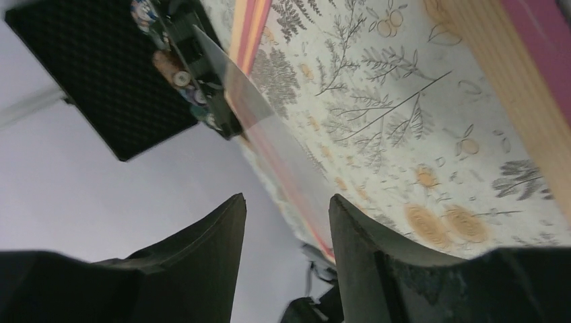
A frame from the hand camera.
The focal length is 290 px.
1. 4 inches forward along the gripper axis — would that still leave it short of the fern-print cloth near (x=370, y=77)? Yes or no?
No
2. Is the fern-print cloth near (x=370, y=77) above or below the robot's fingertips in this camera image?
Above
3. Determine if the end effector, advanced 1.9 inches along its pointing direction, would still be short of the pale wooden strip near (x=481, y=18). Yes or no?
No
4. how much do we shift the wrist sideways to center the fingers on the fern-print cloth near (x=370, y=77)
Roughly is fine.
2 inches to the right
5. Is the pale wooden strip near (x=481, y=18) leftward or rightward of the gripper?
Right
